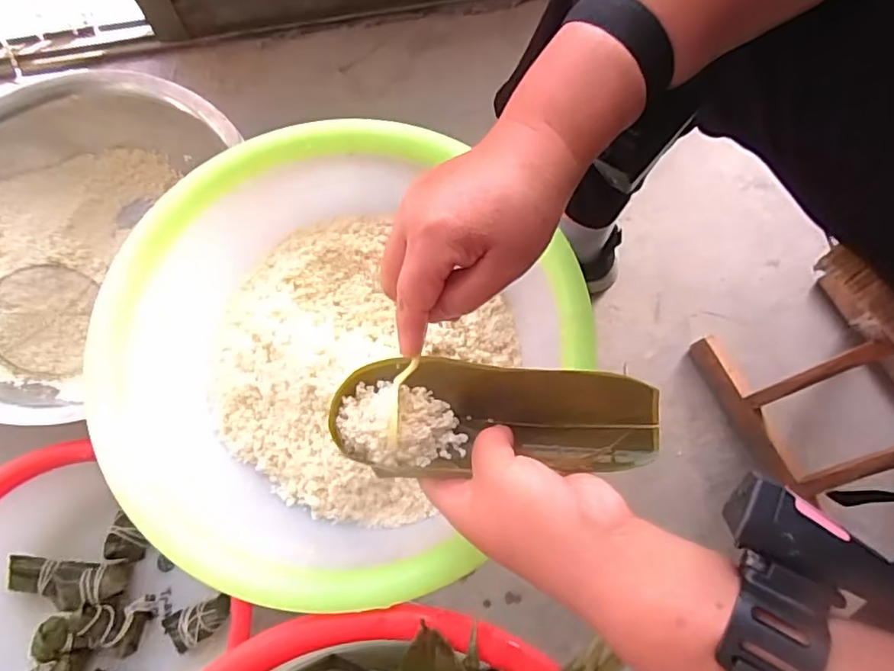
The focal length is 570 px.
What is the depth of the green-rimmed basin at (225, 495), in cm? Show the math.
Endpoints: (82, 367), (597, 364)
True size ≈ 42.1 cm
Size in pixels = sqrt((597 - 82)^2 + (367 - 364)^2) = 515 px
Distance from the camera = focal length * true size / size in pixels = 570 * 42.1 / 515 = 46.6 cm
